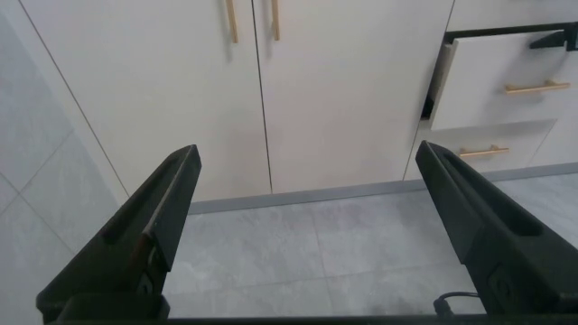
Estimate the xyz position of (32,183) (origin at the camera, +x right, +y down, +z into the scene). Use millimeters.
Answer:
(-476, 33, 540)

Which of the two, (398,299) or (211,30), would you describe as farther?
(398,299)

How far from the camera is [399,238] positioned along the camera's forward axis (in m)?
0.888

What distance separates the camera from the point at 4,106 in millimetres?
496

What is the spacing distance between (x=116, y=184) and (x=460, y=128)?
933mm

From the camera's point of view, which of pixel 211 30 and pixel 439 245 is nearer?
pixel 211 30

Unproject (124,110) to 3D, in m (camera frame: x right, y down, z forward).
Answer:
(-0.354, -0.120, 0.630)

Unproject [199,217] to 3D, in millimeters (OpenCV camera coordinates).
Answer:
(-295, 169, 974)

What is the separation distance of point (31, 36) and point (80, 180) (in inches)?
11.95

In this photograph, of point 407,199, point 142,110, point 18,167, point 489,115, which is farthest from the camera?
point 407,199

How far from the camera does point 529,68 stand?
690mm

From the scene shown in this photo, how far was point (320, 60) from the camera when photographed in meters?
0.610

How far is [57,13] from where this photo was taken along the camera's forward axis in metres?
0.495

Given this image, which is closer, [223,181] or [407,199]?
[223,181]

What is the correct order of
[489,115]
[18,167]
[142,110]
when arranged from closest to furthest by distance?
[18,167] < [142,110] < [489,115]

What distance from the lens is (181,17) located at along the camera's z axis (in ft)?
1.710

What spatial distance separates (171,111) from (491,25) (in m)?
0.705

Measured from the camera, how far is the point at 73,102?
605 mm

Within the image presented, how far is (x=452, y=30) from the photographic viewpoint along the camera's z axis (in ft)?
1.978

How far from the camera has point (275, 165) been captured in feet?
2.619

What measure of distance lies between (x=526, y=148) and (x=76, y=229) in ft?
4.034

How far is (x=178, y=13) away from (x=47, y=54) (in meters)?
0.259

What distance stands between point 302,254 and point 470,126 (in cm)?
59.0
